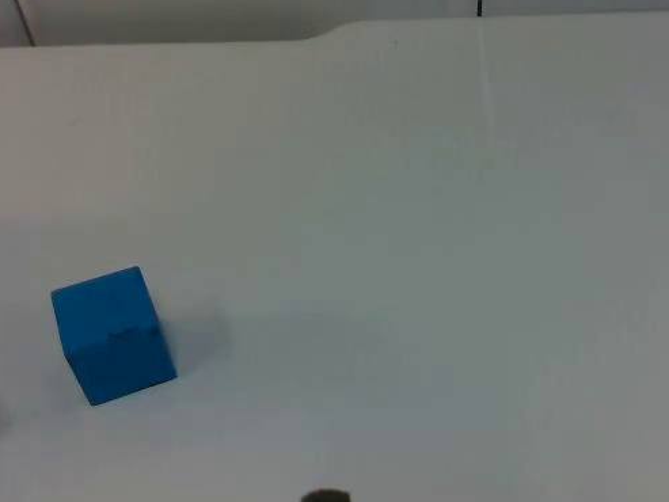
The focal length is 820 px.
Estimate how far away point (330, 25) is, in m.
0.743
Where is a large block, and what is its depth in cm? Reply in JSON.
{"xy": [111, 333], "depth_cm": 43.6}
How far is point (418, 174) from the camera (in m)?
0.596
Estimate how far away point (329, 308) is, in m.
0.513
